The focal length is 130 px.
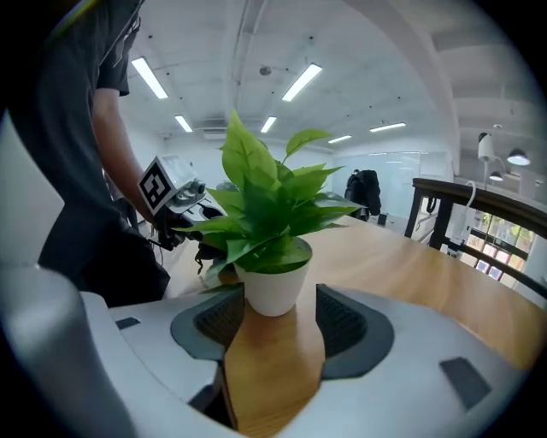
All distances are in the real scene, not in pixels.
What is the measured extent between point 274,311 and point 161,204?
9.27 inches

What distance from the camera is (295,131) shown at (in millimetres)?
4612

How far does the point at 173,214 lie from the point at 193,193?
0.06m

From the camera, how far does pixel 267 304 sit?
0.550 feet

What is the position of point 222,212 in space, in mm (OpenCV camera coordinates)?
(-108, -19, 247)

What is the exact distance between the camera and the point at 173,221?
0.17m

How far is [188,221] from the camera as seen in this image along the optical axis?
178 mm

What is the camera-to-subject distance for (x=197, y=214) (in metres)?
0.20

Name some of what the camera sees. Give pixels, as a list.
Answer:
- white pot [272,291]

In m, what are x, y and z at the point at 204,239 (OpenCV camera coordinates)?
(-0.115, 0.027, 0.190)

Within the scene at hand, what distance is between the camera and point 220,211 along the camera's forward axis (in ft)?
0.81

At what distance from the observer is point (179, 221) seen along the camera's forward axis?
0.584 ft

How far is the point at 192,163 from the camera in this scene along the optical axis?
4258 mm
